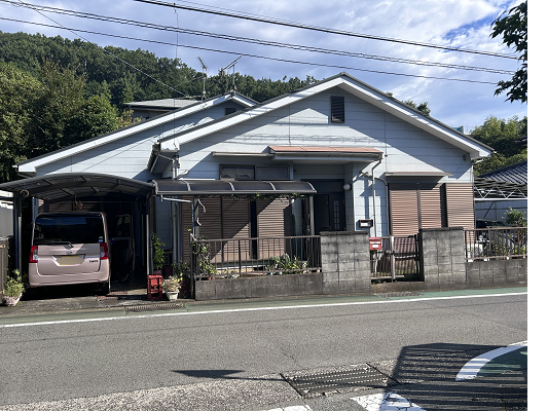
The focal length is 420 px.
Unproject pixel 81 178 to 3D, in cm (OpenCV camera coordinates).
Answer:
(-431, -61, 913)

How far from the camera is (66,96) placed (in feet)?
85.4

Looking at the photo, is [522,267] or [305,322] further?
[522,267]

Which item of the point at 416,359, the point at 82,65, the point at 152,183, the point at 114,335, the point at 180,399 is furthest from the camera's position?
the point at 82,65

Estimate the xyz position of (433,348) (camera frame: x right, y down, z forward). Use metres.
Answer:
(1.95, 1.76, 5.32)

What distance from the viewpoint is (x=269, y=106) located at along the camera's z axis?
11.8m

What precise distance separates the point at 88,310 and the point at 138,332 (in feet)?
7.69

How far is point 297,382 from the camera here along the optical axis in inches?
164

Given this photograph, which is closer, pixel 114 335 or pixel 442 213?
pixel 114 335

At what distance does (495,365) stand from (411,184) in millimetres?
8605

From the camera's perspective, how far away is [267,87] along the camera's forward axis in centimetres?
3406

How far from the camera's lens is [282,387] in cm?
403

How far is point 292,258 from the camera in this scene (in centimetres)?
983

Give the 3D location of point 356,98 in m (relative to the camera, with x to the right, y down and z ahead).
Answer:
(2.44, -3.21, 12.77)

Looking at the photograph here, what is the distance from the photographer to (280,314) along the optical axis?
7.26m

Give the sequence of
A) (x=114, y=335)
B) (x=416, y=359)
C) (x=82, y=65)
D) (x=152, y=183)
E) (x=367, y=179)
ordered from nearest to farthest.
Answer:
(x=416, y=359)
(x=114, y=335)
(x=152, y=183)
(x=367, y=179)
(x=82, y=65)

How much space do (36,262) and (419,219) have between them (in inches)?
407

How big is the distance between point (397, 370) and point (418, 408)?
3.05ft

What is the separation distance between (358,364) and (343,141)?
28.6 ft

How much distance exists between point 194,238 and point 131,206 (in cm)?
543

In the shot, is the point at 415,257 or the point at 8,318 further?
the point at 415,257

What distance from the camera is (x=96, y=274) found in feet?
29.0

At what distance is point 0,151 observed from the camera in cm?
2182
